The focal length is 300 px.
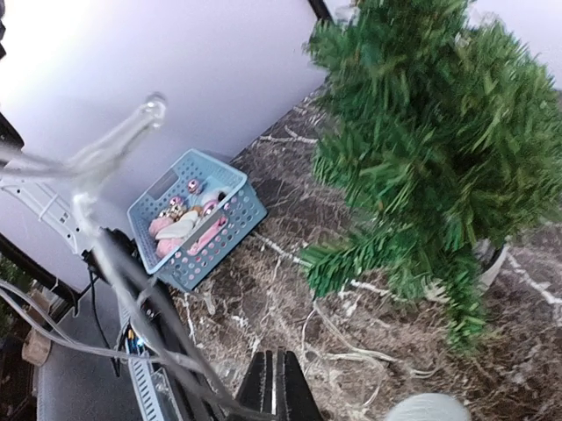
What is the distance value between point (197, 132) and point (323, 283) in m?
0.582

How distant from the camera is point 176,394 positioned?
33.9 centimetres

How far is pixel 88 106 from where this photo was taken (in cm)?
53.8

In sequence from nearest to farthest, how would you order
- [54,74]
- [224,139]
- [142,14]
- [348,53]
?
[348,53], [54,74], [142,14], [224,139]

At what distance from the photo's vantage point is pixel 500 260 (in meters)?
0.202

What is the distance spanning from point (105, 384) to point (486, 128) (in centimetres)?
59.5

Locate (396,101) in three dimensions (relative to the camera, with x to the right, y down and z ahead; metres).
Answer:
(0.053, -0.047, 0.116)

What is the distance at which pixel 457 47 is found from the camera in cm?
11.0

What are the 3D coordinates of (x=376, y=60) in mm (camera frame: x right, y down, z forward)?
(42, -61, 106)

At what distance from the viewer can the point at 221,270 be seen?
464 mm

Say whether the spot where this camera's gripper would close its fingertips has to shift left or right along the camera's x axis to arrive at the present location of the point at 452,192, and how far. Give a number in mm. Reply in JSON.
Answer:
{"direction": "right", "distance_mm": 73}

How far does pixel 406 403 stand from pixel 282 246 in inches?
10.72

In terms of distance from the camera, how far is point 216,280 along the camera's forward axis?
45.6cm

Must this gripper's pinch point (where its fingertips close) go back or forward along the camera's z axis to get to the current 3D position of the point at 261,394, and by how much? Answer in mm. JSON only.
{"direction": "back", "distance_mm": 26}

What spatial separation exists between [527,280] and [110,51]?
78.6 centimetres

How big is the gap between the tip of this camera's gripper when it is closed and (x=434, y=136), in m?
0.105

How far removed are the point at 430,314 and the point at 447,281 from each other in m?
0.125

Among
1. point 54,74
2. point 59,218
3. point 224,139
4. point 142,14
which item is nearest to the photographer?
point 59,218

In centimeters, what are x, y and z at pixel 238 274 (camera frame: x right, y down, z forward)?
(-5.2, 9.4, 44.3)

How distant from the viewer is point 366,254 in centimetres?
20.8

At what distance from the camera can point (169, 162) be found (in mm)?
682

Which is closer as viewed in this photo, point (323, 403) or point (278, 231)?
point (323, 403)

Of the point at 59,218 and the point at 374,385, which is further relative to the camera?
the point at 59,218

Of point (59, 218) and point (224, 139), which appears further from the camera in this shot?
point (224, 139)

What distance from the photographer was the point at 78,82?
1.662 ft

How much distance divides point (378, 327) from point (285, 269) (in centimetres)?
15.5

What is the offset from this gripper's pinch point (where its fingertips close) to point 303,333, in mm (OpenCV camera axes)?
(34, 88, 230)
